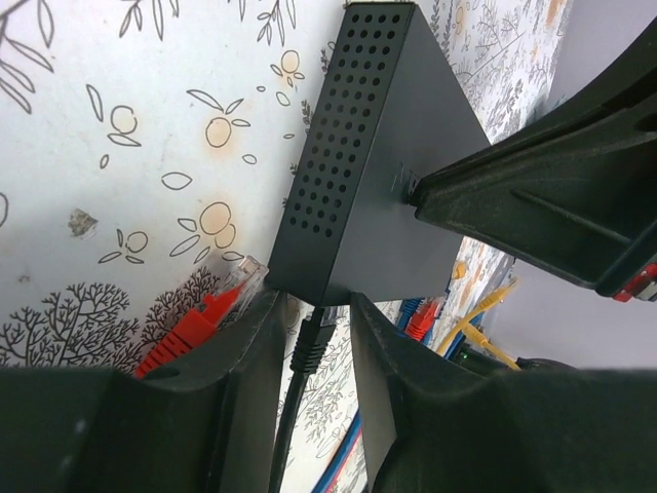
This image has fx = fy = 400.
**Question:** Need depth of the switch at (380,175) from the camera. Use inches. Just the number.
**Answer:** 5.4

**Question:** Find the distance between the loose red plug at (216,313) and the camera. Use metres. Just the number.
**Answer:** 0.113

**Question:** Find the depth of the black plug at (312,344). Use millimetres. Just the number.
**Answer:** 155

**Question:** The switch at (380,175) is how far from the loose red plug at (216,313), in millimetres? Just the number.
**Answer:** 71

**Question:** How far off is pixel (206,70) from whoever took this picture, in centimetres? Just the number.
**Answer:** 9.8

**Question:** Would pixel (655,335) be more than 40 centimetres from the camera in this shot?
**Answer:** Yes

